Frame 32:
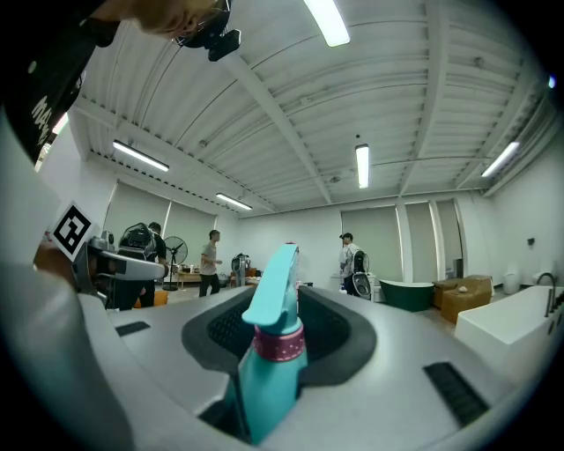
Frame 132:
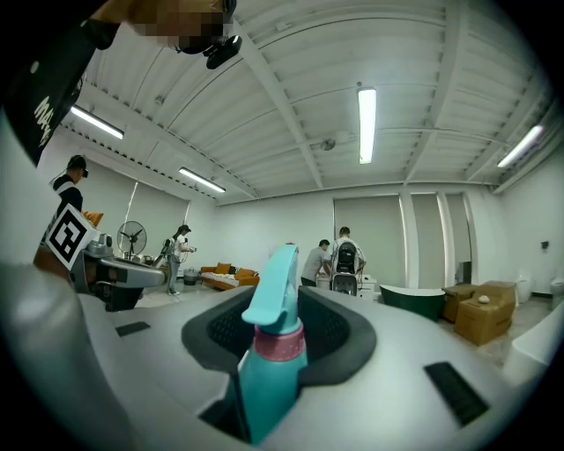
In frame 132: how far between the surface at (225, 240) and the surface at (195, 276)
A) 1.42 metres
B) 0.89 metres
A) 1.42 metres
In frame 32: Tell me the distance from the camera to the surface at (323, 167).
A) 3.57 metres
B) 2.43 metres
B) 2.43 metres
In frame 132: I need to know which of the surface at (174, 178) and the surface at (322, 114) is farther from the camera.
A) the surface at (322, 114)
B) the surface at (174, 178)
B) the surface at (174, 178)
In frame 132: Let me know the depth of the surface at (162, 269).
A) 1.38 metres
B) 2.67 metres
B) 2.67 metres
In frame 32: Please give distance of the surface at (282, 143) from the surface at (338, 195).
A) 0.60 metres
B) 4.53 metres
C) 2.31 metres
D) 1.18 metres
C) 2.31 metres
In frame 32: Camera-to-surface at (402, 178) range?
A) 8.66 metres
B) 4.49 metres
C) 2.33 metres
C) 2.33 metres
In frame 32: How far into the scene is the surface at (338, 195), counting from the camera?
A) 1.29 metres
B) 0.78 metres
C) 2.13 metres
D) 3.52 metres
D) 3.52 metres
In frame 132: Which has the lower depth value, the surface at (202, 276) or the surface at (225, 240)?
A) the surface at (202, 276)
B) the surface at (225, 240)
A) the surface at (202, 276)
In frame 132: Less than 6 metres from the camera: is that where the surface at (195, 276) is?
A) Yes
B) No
A) Yes
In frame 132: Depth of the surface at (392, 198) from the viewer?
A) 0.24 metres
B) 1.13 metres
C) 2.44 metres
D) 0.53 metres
C) 2.44 metres
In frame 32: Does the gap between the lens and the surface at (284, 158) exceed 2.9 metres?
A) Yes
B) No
B) No
